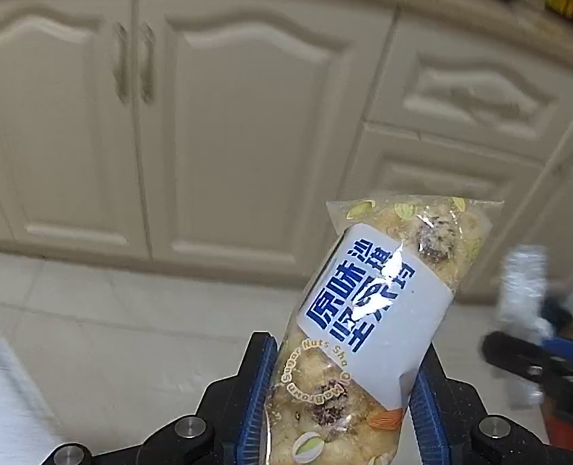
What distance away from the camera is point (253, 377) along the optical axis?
3.72 inches

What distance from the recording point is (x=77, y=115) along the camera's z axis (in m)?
0.715

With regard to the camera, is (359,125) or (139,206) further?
(139,206)

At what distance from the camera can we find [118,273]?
1050 mm

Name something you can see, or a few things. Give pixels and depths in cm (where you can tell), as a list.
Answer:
- snack packet (358, 377): 9.5 cm
- wrap (525, 288)

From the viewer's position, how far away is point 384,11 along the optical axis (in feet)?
1.892

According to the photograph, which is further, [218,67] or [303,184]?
[303,184]

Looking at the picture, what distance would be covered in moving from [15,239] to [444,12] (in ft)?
3.560

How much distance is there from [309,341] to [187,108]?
685mm

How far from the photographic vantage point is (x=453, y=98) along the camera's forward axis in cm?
67.6

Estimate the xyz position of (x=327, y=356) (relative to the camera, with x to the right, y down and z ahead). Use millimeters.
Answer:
(9, 29, 98)

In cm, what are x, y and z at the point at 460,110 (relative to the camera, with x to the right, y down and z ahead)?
(30.2, -21.8, 69.2)

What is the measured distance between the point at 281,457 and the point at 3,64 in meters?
0.846

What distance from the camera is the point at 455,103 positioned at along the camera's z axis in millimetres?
683

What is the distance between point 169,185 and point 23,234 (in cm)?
46.3

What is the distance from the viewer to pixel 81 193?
2.819 ft

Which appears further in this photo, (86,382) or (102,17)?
(86,382)

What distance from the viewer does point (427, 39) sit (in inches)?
23.73
